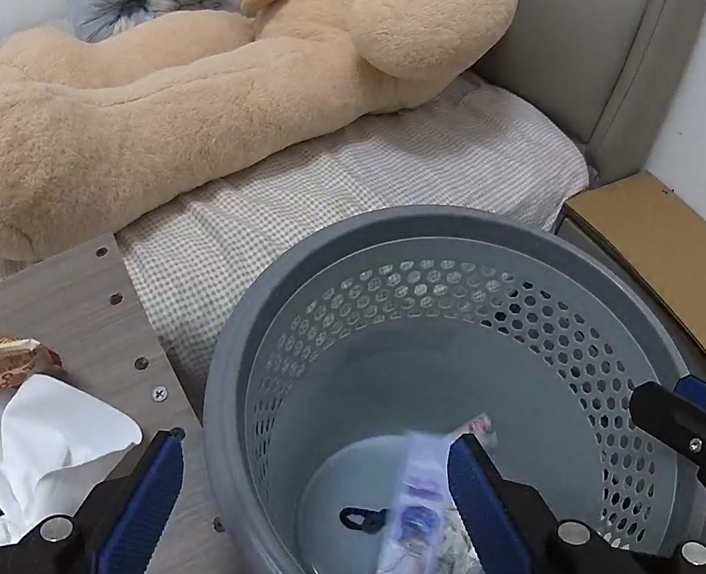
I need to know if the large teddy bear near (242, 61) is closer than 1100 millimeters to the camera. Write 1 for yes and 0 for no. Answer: 1
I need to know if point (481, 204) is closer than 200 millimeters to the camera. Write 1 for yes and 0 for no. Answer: 0
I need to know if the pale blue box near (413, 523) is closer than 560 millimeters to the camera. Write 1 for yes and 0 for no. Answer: 1
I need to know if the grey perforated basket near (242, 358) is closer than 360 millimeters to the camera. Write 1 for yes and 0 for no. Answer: 1
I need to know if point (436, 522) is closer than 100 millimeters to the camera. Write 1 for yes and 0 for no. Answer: 0
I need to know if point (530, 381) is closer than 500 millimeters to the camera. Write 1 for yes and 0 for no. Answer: 1
